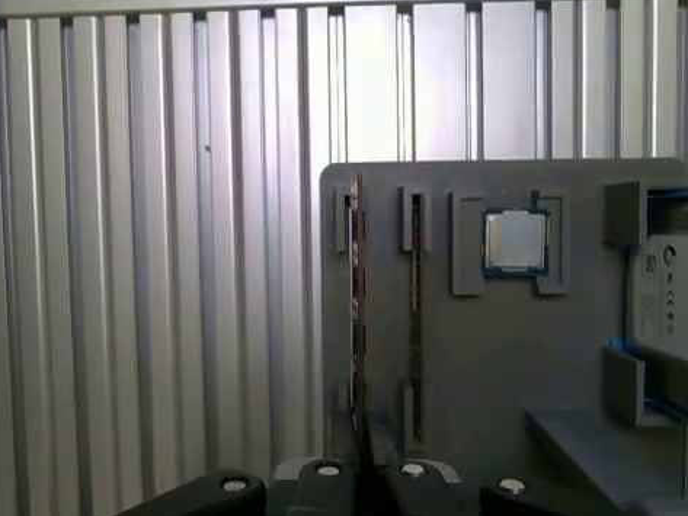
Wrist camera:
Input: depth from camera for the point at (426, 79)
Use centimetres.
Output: 33.0 centimetres
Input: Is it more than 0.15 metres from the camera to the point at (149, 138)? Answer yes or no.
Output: Yes
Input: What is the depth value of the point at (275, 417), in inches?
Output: 13.4 inches
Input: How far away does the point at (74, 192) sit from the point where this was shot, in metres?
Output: 0.333 metres
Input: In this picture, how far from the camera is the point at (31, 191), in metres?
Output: 0.331 metres
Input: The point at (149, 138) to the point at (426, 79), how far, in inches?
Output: 6.5 inches
